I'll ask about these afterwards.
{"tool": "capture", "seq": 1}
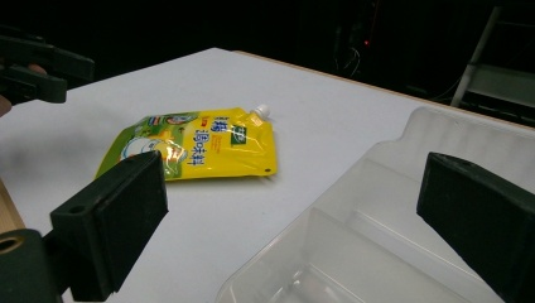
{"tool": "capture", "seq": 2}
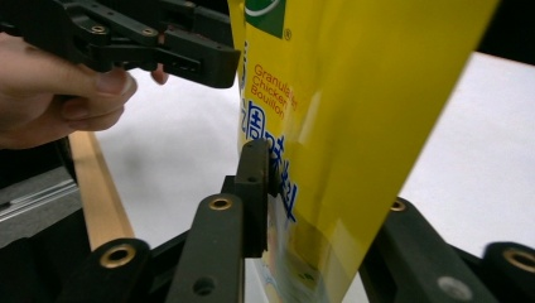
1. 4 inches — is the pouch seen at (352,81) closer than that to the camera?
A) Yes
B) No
A
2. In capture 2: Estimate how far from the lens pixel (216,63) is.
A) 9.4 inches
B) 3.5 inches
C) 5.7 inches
C
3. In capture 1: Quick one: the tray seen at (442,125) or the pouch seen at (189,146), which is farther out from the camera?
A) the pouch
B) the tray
A
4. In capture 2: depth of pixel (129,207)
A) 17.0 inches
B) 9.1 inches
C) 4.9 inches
B
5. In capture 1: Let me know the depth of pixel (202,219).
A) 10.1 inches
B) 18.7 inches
A
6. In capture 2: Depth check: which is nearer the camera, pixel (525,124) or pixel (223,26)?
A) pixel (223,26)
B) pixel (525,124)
A
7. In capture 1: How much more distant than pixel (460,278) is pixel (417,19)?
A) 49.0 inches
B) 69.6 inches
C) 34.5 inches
A
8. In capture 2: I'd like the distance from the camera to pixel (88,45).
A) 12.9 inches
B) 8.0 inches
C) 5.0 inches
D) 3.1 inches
C
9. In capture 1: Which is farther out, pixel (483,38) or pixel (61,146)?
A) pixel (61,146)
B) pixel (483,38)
B
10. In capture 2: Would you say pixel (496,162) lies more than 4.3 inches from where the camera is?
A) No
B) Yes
B
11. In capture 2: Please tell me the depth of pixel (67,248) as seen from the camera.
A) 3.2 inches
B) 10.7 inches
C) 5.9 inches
B
